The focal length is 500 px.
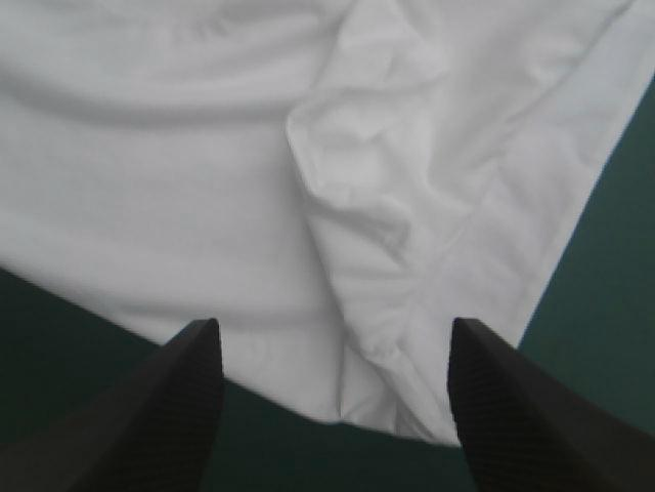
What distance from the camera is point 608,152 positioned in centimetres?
24.6

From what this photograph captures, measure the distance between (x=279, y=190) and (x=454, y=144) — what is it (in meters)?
0.095

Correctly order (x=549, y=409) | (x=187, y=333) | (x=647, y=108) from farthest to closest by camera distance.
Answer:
(x=647, y=108) > (x=187, y=333) > (x=549, y=409)

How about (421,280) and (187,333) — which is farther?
(421,280)

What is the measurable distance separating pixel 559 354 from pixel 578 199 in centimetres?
7.7

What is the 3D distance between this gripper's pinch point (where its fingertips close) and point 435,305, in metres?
0.151

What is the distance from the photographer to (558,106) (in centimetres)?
24.9

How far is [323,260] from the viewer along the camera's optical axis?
27.2cm

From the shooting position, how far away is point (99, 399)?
85mm

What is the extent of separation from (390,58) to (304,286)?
12.8cm

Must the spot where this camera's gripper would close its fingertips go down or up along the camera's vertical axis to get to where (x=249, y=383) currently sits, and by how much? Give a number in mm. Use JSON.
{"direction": "down", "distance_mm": 57}

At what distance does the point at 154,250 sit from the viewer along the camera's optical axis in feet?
0.943

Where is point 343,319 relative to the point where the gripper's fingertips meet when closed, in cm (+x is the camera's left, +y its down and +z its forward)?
(-0.8, 2.0, 14.8)

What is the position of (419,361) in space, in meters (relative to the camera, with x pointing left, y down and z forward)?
(-0.049, 0.073, 0.266)

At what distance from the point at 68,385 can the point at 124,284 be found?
0.234 ft

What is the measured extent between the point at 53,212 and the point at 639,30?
0.324m

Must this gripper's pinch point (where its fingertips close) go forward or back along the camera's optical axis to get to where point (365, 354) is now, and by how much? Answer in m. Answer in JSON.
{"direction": "forward", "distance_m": 0.146}

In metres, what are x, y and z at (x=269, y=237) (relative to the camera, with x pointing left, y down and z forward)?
(0.031, 0.008, 0.276)

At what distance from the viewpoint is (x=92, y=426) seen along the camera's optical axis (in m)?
0.076

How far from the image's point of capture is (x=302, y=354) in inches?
10.80

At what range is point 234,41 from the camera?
28.0cm

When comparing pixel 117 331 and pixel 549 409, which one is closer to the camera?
pixel 549 409

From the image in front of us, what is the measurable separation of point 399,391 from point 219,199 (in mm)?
141

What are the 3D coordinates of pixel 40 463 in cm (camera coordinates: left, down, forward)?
(3.7, 3.1, 6.5)

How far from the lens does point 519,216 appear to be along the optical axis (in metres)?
0.254

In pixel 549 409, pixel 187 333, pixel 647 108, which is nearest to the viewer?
pixel 549 409
